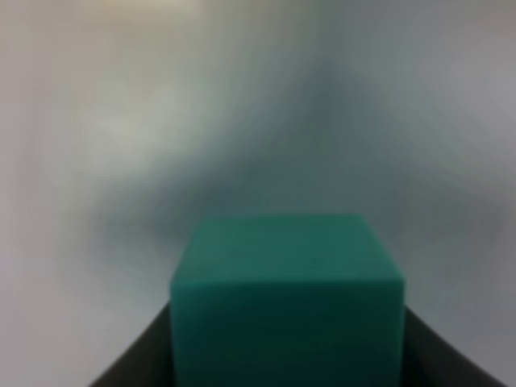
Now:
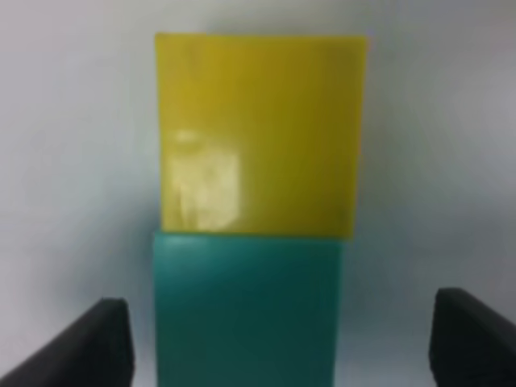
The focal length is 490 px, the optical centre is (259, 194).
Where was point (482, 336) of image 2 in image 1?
on the gripper
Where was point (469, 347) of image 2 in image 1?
on the gripper
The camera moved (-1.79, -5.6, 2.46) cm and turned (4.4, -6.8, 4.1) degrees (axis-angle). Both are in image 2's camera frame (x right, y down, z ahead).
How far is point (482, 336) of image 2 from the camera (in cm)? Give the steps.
In image 1: it moves with the camera, so can't triangulate
Estimated depth ≈ 9.4 cm
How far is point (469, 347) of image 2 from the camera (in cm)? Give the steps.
In image 1: it moves with the camera, so can't triangulate
Estimated depth ≈ 9.9 cm
